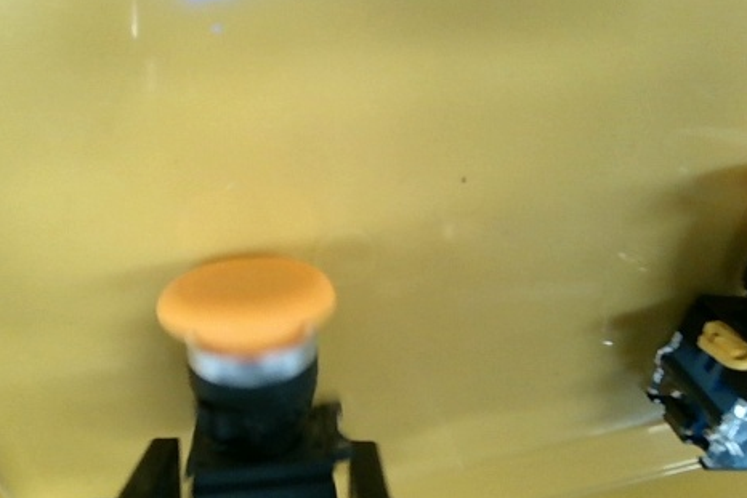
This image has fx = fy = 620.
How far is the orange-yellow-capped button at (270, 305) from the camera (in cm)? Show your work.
Physical size ~ 4.1 cm
Endpoints: (157, 305), (334, 305)
Size in the image = 334 - 157 = 177 px
Distance = focal length * physical size / size in the image = 620 * 4.1 / 177 = 14.4 cm
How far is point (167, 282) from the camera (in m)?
0.159
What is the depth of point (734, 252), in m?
0.172
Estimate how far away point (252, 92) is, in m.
0.139
